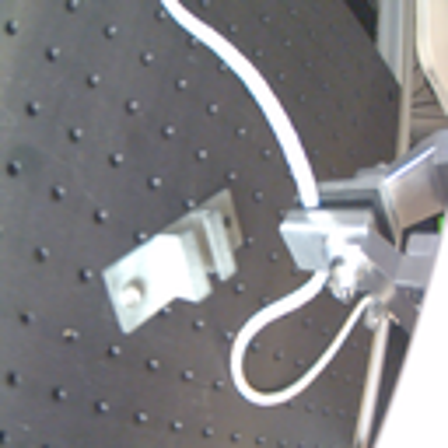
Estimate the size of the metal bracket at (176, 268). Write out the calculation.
True size ~ 8.6 cm
Endpoints: (116, 308), (236, 229)
Size in pixels = sqrt((236 - 116)**2 + (308 - 229)**2) = 144 px
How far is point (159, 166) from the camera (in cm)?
21.0
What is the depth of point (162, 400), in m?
0.209
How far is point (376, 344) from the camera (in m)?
0.360
